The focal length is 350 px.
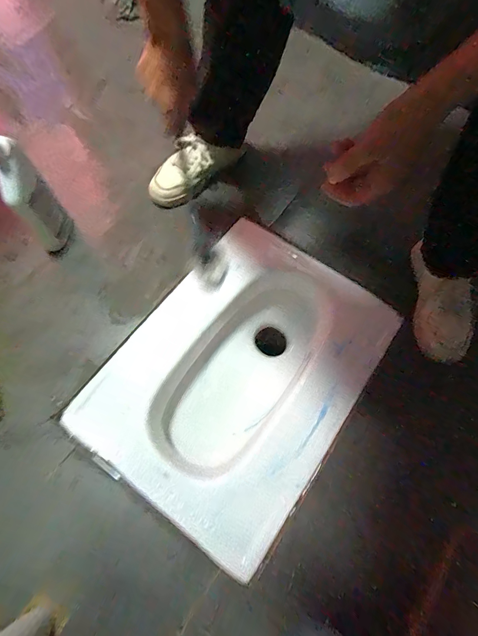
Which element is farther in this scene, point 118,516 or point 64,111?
point 64,111

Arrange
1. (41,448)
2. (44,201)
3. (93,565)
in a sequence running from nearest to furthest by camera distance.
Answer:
(93,565) → (41,448) → (44,201)

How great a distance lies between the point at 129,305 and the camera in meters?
0.657

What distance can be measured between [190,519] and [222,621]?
13.3 centimetres

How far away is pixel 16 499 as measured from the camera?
0.522 meters

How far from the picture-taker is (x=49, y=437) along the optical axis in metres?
0.569

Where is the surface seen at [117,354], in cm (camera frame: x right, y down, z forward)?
(-22.2, 6.7, 63.0)

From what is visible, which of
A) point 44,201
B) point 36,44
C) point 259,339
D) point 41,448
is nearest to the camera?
point 41,448

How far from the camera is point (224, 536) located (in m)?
0.530

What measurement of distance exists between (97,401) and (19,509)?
18.4cm

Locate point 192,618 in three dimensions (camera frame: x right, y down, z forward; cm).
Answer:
(-6.4, 41.5, 47.5)

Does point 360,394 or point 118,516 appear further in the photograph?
point 360,394

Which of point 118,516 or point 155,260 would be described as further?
point 155,260

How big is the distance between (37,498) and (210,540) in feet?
0.901

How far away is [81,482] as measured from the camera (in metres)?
0.552

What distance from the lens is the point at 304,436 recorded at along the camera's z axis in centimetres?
58.4

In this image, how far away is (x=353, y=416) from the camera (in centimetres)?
59.3

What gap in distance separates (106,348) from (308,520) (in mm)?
444

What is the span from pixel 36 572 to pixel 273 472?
36.6 centimetres

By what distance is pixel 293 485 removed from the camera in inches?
21.92

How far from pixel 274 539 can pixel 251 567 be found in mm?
50

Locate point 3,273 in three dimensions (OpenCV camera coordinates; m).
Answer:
(-0.454, -0.086, 0.665)

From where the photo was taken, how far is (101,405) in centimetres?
59.9
